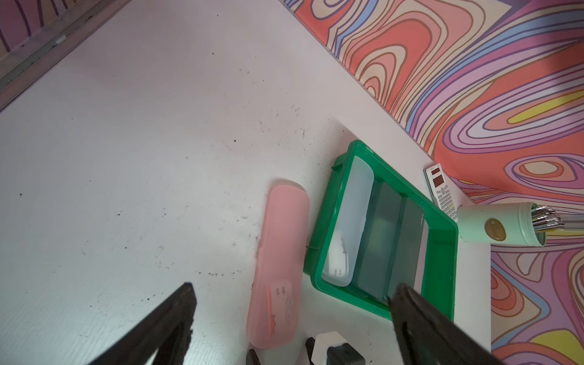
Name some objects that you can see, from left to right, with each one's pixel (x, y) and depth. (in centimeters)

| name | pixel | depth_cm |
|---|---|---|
| pink plastic case | [272, 317] | 30.4 |
| green plastic bin | [438, 286] | 46.7 |
| white calculator | [440, 192] | 57.6 |
| light green utensil holder | [509, 224] | 51.8 |

